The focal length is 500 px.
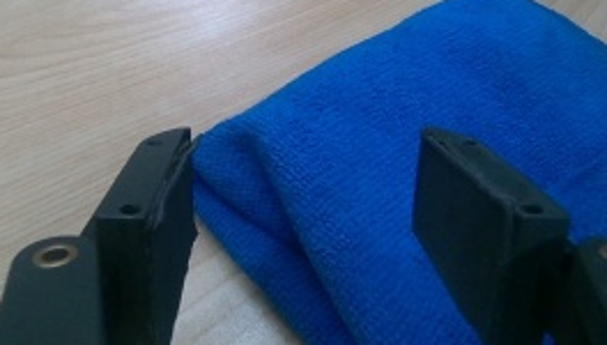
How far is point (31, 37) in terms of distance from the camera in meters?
0.196

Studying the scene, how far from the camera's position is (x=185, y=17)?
216 millimetres

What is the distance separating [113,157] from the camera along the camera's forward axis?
169 millimetres

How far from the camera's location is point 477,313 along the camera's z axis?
8.0cm

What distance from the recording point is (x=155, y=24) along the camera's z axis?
0.211 meters

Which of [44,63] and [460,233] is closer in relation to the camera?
[460,233]

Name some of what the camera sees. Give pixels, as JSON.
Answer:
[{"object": "cloth", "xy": [477, 79]}]

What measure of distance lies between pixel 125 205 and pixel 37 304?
0.74 inches

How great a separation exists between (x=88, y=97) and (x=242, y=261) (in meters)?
0.090

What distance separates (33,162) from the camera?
0.534ft

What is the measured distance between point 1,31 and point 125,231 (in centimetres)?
17.9

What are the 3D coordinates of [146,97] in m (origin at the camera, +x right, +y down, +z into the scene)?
(-0.061, -0.029, 0.186)

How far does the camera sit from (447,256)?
87 mm

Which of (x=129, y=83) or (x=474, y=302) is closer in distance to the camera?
(x=474, y=302)

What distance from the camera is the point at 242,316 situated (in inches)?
5.68

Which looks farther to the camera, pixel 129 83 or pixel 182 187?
pixel 129 83

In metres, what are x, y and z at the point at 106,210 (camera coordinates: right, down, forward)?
(-0.028, 0.005, 0.069)

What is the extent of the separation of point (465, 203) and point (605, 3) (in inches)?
9.28
